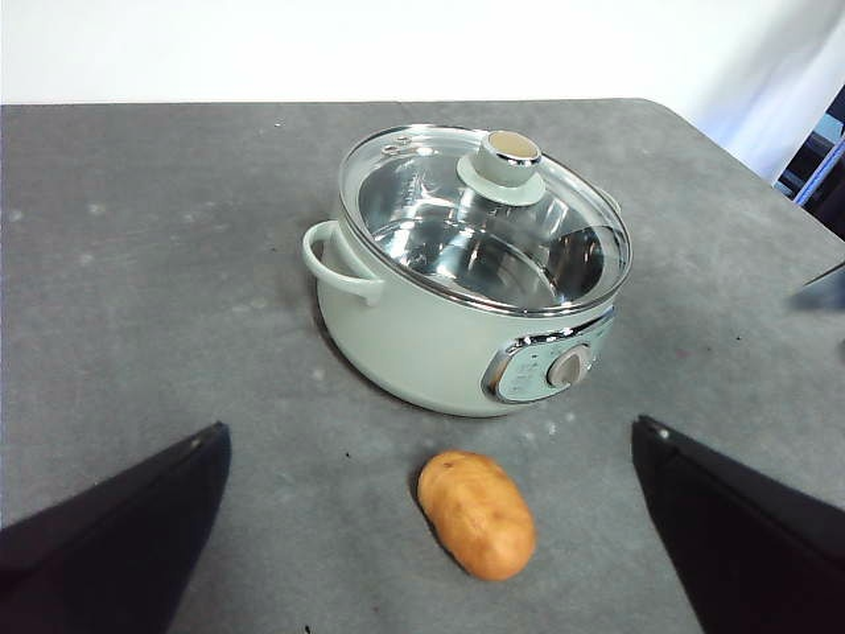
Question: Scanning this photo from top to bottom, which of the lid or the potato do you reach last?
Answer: the potato

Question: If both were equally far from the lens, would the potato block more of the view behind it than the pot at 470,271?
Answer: no

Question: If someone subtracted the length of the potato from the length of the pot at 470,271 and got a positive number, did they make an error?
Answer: no

